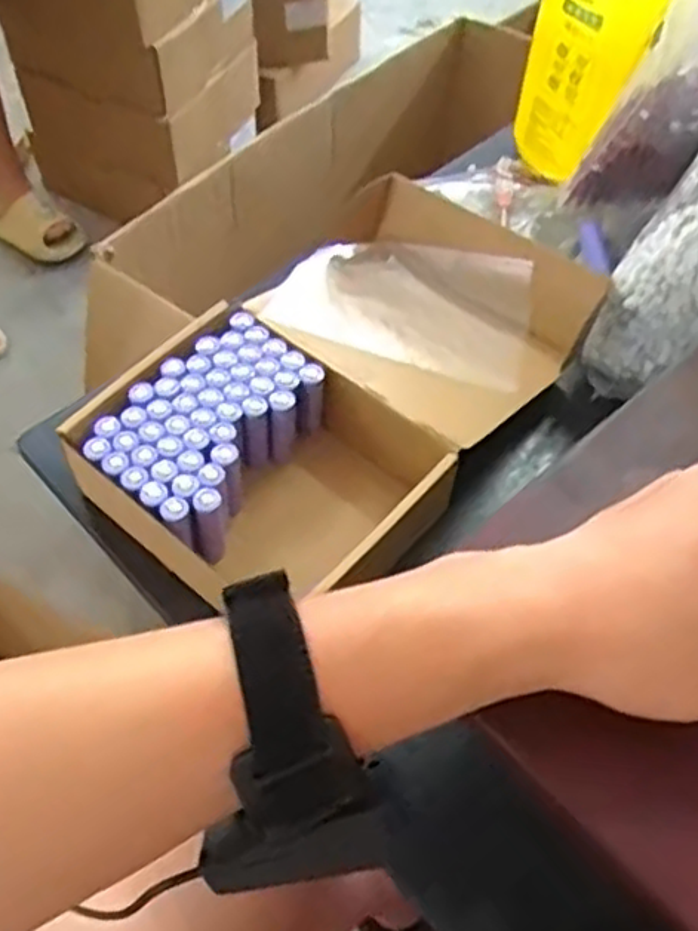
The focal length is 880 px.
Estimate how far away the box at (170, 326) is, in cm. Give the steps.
Edge pixels: (89, 284), (605, 284)
Physical size ≈ 30.6 cm
Size in the image = 605 - 89 = 516 px
Depth = focal length * physical size / size in the image = 880 * 30.6 / 516 = 52.2 cm
